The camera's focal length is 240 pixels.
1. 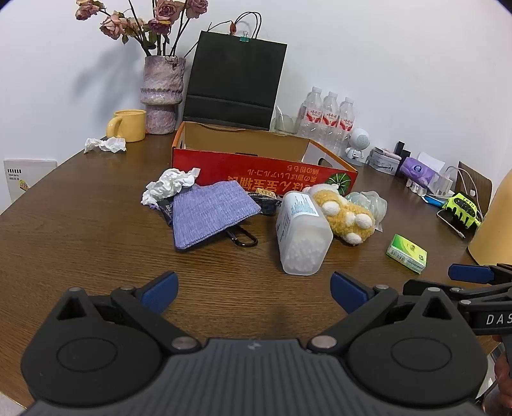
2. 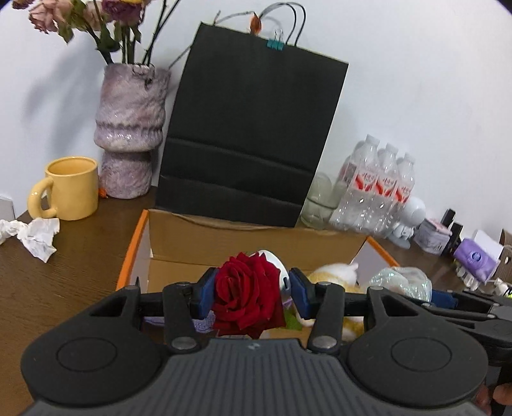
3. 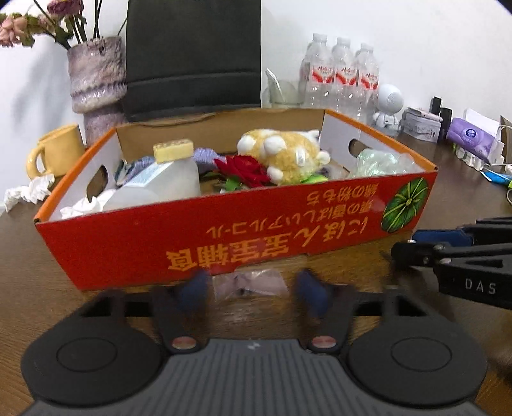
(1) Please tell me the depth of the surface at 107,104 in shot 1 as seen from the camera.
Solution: It's 65.6 centimetres away.
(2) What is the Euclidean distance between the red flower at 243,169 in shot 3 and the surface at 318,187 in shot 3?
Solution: That's roughly 8.9 centimetres.
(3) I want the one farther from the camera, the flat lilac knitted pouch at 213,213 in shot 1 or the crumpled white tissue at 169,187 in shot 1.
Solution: The crumpled white tissue sits farther back.
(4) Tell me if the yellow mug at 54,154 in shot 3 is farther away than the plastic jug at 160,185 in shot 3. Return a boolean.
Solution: true
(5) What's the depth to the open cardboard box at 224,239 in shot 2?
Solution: Around 29.1 centimetres.
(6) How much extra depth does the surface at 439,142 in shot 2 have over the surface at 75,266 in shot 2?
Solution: The surface at 439,142 in shot 2 is farther by 26.9 centimetres.
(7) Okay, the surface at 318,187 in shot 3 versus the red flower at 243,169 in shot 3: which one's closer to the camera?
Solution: The surface at 318,187 in shot 3 is closer to the camera.
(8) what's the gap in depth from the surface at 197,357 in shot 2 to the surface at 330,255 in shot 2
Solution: 29.6 centimetres.
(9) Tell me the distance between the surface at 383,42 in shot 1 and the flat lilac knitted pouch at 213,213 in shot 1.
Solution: 89.9 centimetres or so.
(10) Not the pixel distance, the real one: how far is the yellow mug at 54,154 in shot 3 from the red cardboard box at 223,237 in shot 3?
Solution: Looks like 39.1 centimetres.
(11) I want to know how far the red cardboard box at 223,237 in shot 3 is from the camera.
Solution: I'd say 14.4 centimetres.
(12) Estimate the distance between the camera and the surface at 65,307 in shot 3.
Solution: It's about 13.3 centimetres away.
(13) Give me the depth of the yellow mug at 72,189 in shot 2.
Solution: Around 27.2 centimetres.
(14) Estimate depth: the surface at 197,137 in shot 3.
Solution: Depth: 31.9 centimetres.
